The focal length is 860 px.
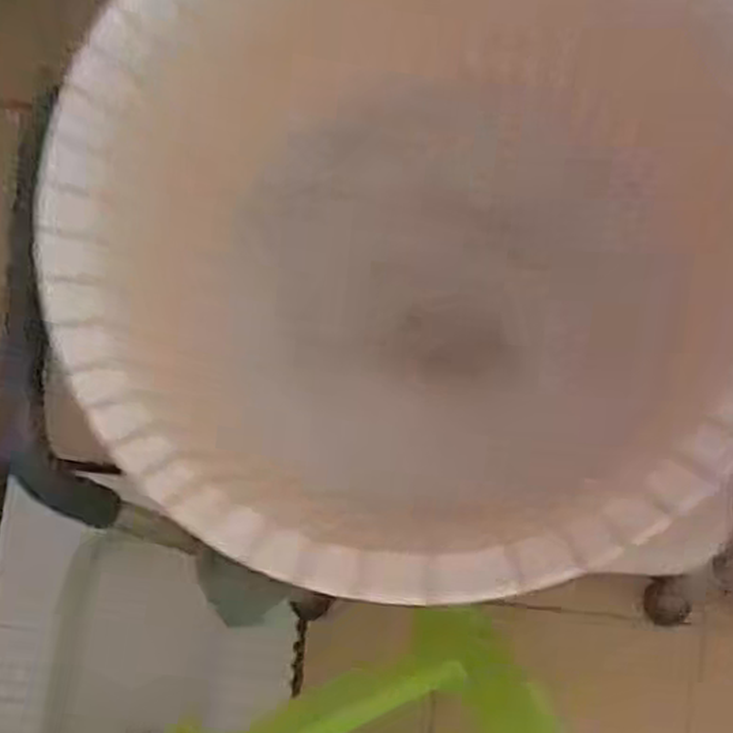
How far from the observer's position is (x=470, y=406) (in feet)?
1.922

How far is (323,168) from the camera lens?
59.8cm

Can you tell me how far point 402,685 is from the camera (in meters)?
0.647

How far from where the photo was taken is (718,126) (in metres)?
0.512

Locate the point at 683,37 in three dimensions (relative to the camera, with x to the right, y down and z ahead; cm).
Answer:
(18.2, -18.4, 52.3)

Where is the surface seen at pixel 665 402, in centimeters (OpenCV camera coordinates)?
(18.3, 2.3, 52.0)

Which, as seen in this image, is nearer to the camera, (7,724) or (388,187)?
(388,187)

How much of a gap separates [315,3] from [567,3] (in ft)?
0.505

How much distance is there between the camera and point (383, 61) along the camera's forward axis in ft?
1.933

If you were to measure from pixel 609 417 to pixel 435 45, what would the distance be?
258 millimetres

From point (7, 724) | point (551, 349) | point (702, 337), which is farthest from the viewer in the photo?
point (7, 724)

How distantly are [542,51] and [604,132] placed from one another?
0.207 ft

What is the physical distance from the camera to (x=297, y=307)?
601mm

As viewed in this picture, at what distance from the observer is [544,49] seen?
22.35 inches

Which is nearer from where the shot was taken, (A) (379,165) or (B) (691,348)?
(B) (691,348)

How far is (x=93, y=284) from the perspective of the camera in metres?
0.542

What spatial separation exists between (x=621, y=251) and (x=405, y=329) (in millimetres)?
150

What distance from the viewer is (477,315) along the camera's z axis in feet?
1.948

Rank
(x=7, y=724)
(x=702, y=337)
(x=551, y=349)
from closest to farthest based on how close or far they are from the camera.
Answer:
(x=702, y=337) → (x=551, y=349) → (x=7, y=724)

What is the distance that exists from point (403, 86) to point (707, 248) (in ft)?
0.720

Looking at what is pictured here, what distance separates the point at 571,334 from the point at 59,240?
0.317 metres

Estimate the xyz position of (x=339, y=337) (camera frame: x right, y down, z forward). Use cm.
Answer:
(-1.7, -1.7, 60.3)
